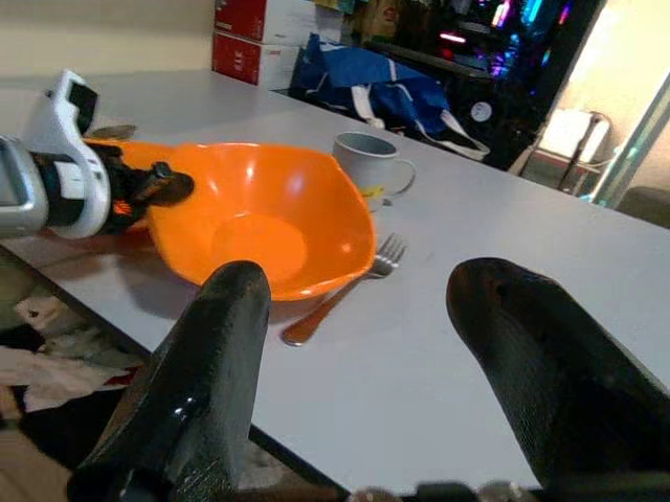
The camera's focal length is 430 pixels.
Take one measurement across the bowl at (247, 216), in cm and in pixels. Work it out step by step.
Real span: about 17.1 cm
Opposite edges: (176, 205), (373, 238)
Span in the image = sqrt((373 - 176)^2 + (238 - 205)^2) = 200 px
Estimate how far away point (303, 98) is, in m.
1.060
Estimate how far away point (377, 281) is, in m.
0.393
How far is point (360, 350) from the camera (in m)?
0.315
